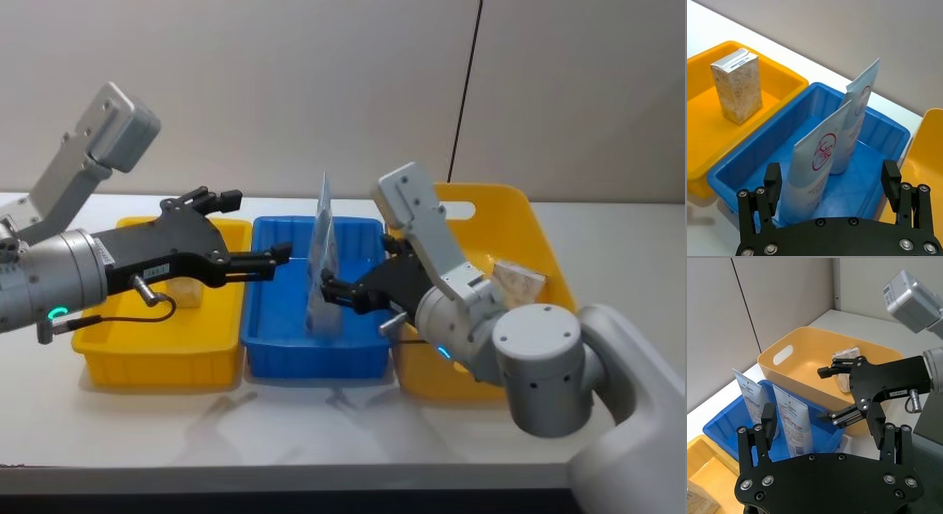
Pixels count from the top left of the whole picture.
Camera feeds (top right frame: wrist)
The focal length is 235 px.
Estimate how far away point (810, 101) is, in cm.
40.2
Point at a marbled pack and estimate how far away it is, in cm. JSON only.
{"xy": [737, 83], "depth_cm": 33.7}
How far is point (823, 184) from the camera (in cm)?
25.7
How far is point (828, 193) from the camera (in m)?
0.351
